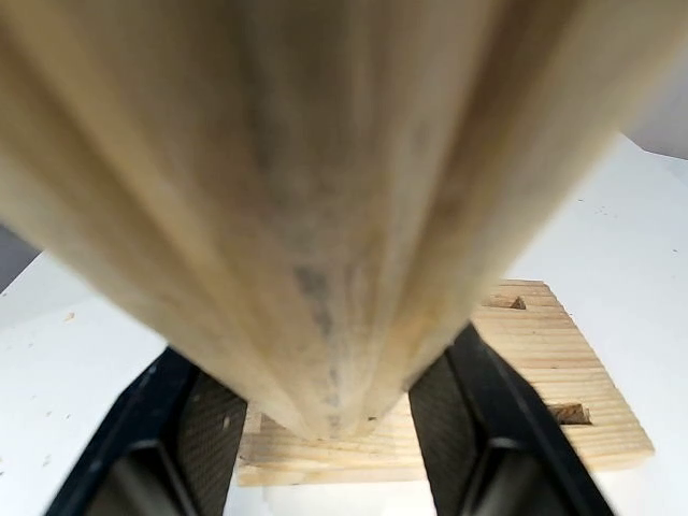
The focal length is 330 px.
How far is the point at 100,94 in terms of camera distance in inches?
1.39

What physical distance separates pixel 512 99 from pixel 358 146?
0.02m

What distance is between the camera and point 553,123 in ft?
0.13

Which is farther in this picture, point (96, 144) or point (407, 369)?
point (407, 369)

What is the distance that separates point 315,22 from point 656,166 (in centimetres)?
60.5

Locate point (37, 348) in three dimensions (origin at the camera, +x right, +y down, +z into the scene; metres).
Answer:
(-0.184, 0.044, 0.199)

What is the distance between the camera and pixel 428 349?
6.7 centimetres

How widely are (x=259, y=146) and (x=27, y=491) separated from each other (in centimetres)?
21.1

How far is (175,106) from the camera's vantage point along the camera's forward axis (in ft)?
0.12

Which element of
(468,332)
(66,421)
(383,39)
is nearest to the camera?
(383,39)

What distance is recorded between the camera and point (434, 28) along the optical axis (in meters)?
0.03

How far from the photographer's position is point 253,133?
0.04 m

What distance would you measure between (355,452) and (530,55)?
11.6 centimetres

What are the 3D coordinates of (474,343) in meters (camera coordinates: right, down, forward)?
(0.028, 0.014, 0.067)

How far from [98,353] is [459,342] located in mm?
219

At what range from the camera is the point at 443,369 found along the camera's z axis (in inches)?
2.58

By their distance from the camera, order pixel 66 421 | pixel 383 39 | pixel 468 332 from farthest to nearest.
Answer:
pixel 66 421 → pixel 468 332 → pixel 383 39

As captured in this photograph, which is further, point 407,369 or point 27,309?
point 27,309

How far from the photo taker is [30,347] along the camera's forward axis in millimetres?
199

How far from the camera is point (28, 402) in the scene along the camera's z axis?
0.18 m

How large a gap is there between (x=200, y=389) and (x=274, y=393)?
0.02 meters

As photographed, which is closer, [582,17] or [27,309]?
[582,17]

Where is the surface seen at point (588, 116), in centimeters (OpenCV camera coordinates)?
(3.0, -1.9, 3.9)
